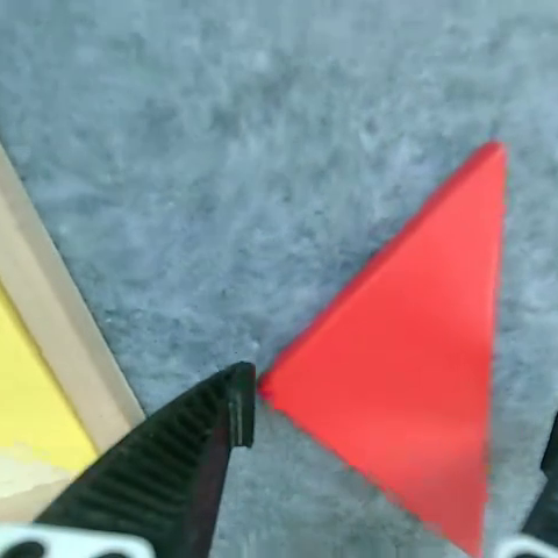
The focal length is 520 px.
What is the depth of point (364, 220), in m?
0.108
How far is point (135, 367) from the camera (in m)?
0.123
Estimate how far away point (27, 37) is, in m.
0.100
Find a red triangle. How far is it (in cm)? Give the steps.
Position in the image: (386, 378)
Endpoints: (298, 337), (491, 349)
Span in pixels = √((491 − 298)² + (349 − 337)²) = 193 px
Actual span ≈ 4.1 cm
Distance = focal length × actual span ÷ span in pixels = 520 × 4.1 ÷ 193 = 11.0 cm
